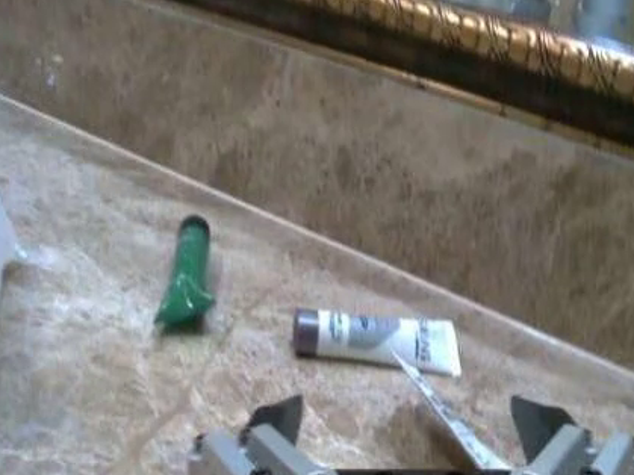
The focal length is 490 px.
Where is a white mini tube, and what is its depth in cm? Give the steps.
Location: (376, 338)
Edges: (293, 329), (459, 349)
Apparent size = √((459 - 293)² + (349 - 329)²) = 167 px
True size ≈ 11.6 cm
Depth = focal length × true size / apparent size = 490 × 11.6 / 167 = 34.0 cm
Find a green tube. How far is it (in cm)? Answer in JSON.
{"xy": [185, 274], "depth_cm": 31.8}
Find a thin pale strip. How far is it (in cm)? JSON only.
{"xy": [453, 424], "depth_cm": 28.1}
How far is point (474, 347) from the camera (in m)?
0.376
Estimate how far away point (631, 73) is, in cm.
34.8
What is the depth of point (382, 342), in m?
0.322
